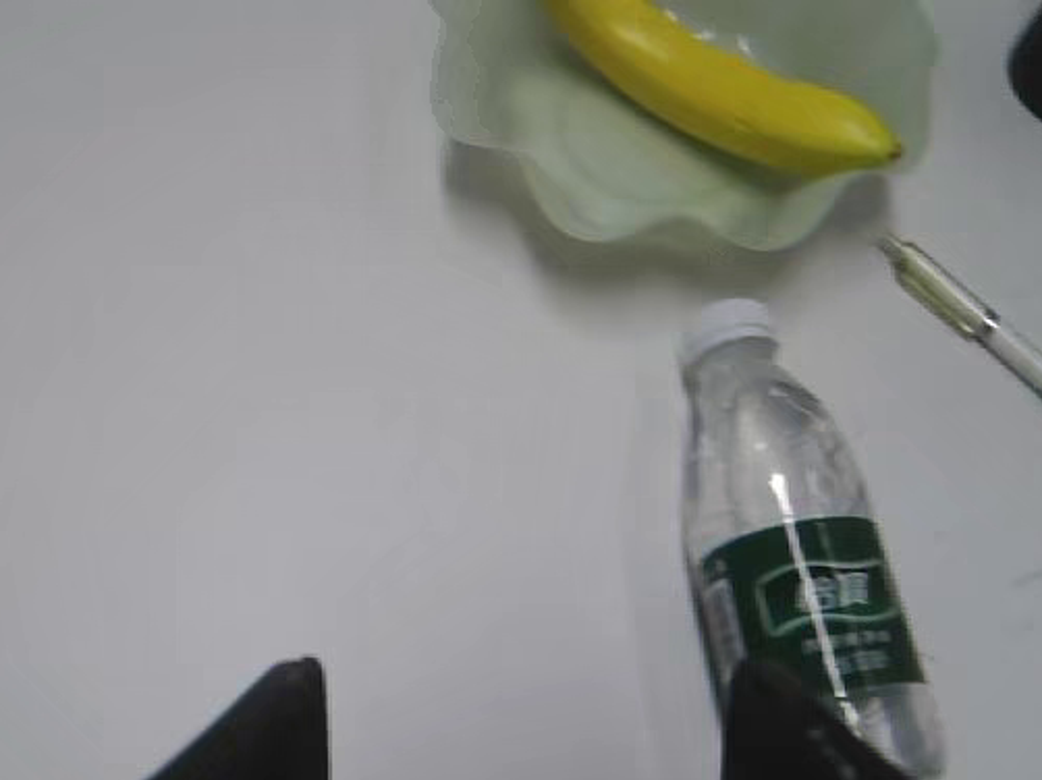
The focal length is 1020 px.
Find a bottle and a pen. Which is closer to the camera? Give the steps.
Bottle: at (789, 569), depth ≈ 30.9 cm
Pen: at (920, 274), depth ≈ 42.3 cm
Compare the depths: 30.9 < 42.3
Closer: bottle
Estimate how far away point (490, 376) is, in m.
0.39
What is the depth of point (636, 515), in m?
0.37
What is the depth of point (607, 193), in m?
0.44
